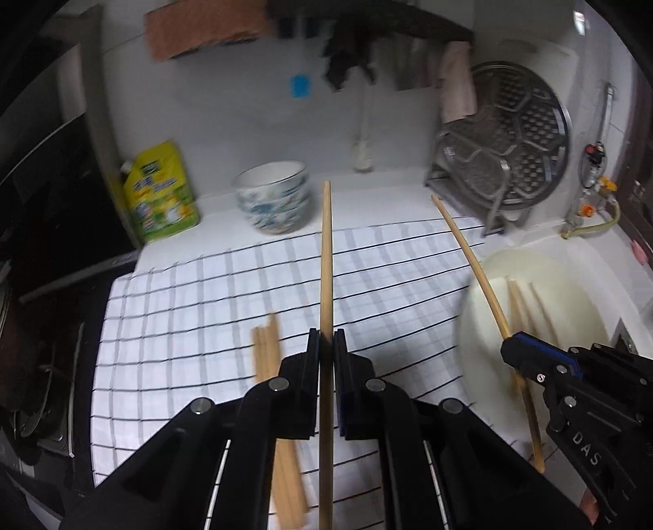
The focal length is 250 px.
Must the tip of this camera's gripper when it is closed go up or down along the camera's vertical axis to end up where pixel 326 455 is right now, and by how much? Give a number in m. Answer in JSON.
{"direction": "down", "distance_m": 0.054}

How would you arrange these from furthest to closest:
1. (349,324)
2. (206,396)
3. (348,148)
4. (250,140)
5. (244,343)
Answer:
(348,148) > (250,140) > (349,324) > (244,343) > (206,396)

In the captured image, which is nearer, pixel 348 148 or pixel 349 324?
pixel 349 324

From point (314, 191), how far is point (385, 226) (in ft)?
0.62

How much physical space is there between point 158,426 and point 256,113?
0.49 metres

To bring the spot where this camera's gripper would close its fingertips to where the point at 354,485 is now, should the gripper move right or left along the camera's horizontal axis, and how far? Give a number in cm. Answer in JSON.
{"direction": "right", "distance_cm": 2.8}

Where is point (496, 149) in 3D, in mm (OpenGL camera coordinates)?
(331, 241, -358)

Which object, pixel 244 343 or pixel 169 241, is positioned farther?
pixel 169 241

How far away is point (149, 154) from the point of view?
0.34 meters

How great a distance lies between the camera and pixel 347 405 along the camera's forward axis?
0.238ft

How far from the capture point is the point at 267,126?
0.39 meters

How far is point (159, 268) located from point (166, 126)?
0.832 ft

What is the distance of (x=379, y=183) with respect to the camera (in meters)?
0.54

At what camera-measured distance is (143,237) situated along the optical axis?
1.312 ft

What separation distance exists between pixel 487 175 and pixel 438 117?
0.620 ft

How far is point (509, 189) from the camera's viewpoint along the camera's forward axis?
361mm

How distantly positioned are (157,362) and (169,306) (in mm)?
87

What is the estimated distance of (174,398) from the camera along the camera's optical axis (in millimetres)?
223

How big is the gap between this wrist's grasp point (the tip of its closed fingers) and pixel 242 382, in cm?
17.2

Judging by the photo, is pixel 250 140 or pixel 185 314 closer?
pixel 185 314

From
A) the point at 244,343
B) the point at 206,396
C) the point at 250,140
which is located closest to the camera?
the point at 206,396

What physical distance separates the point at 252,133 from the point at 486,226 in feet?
1.59

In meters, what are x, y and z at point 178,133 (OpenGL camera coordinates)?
(-0.263, 0.249, -0.337)

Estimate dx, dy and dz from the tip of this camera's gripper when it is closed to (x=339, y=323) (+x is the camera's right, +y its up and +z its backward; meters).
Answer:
(0.018, -0.027, -0.175)

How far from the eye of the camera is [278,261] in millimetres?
365

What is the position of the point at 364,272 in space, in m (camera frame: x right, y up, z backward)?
(0.056, 0.001, -0.364)

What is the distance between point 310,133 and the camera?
42.4cm
